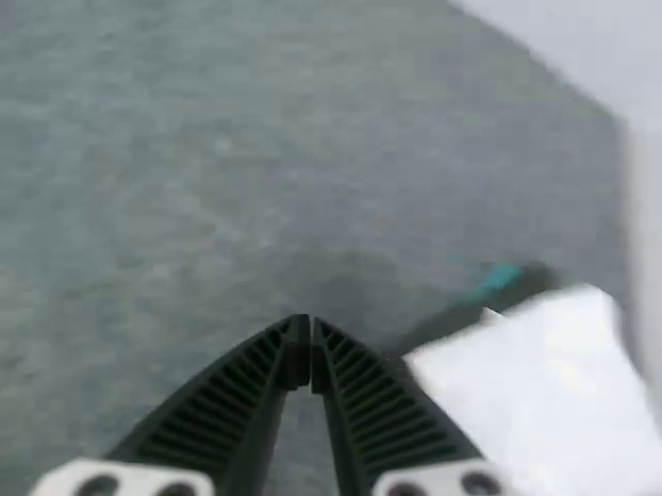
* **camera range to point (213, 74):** 12.4 inches
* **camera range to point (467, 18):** 18.3 inches
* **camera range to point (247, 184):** 12.1 inches
